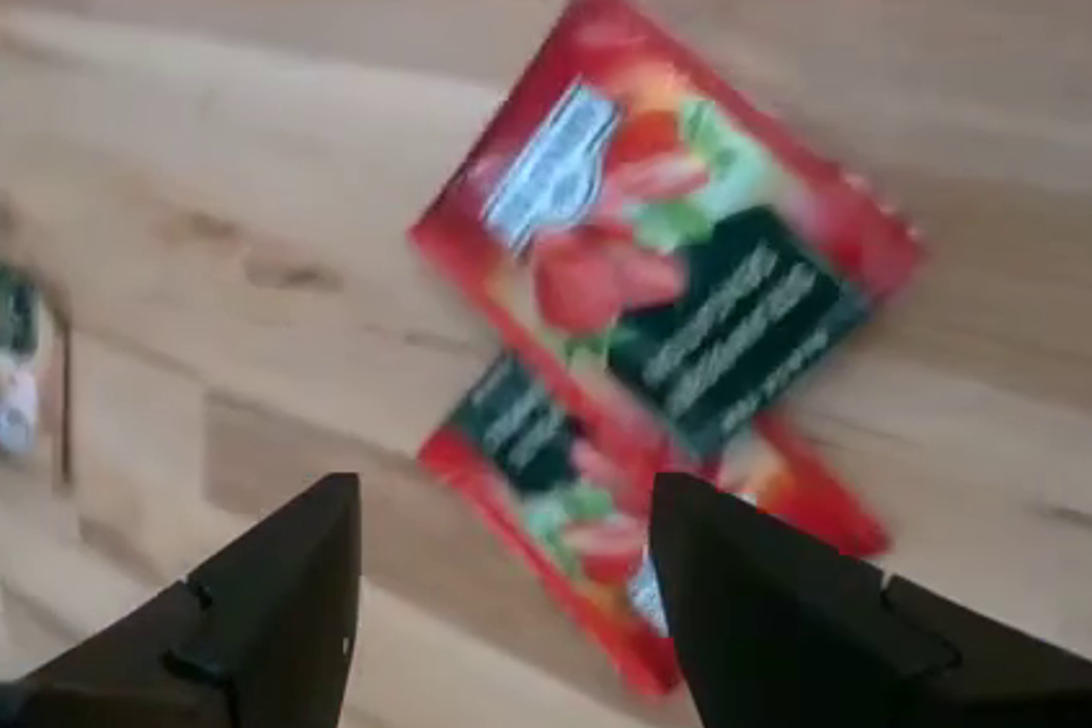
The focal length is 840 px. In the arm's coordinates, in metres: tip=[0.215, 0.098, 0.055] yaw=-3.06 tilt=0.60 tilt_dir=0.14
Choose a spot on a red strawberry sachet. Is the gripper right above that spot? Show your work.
Red strawberry sachet: pixel (669, 251)
Spot straight below the gripper: (679, 359)
Gap right in the image ~ -0.005 m
Gap up in the image ~ 0.018 m
Image right, in the arm's axes = (cos(yaw), sin(yaw)) = (cos(-3.06), sin(-3.06)) = (-0.997, -0.082)
Image up, in the arm's axes = (-sin(yaw), cos(yaw)) = (0.082, -0.997)
Move = gap right * image right + gap up * image up = -0.005 * (-0.997, -0.082) + 0.018 * (0.082, -0.997) = (0.006, -0.018) m
New position = tip + move = (0.215, 0.098) + (0.006, -0.018) = (0.221, 0.080) m
Length of the move = sqrt(0.006**2 + (-0.018)**2) = 0.019 m
Lined up (within 0.02 m)? 0.019 < 0.02, so yes
